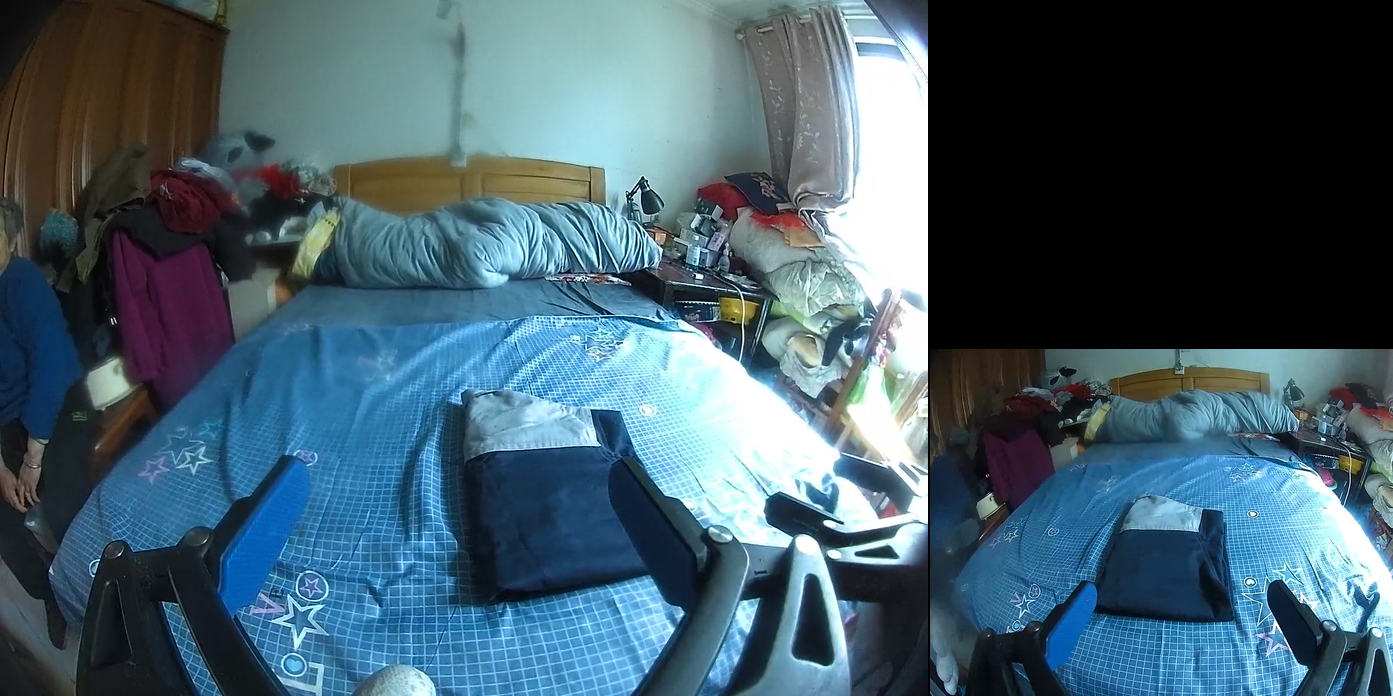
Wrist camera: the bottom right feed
**With the gripper opened to 6 inches, will the folded garment at (1167,562) fit between the fingers?**
No.

**Please compare the blue checked bedspread at (1265,485) and the folded garment at (1167,562) and say which is nearer to the camera.**
folded garment

